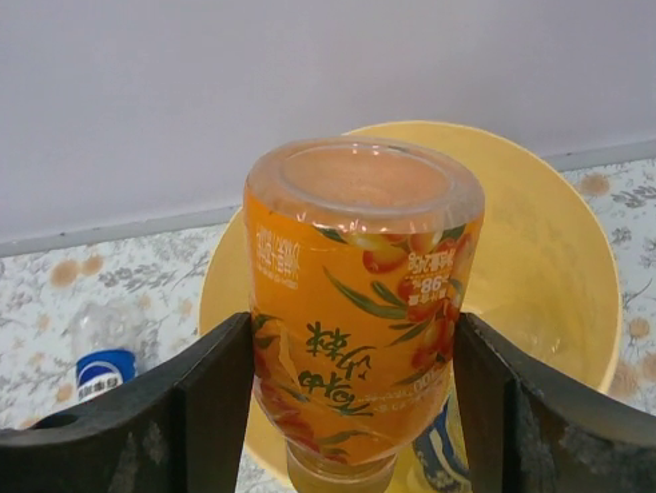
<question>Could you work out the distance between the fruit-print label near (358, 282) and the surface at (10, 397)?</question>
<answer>65.5 centimetres.</answer>
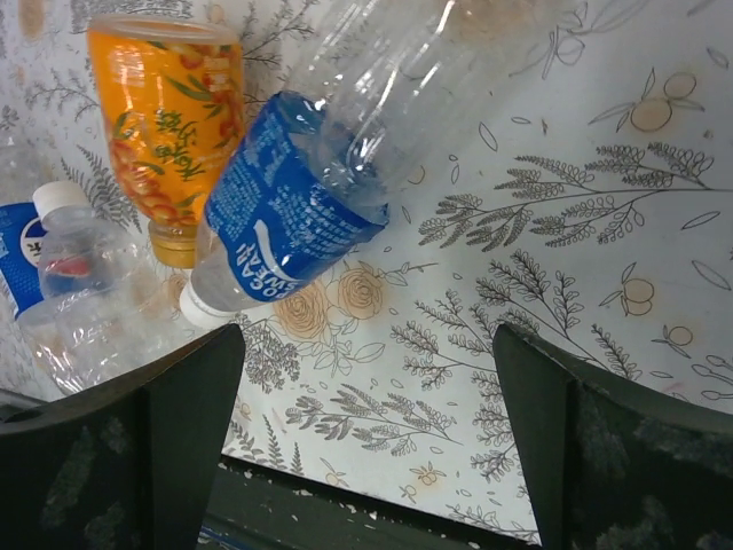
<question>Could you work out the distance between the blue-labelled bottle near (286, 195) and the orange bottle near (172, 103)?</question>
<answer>6.9 centimetres.</answer>
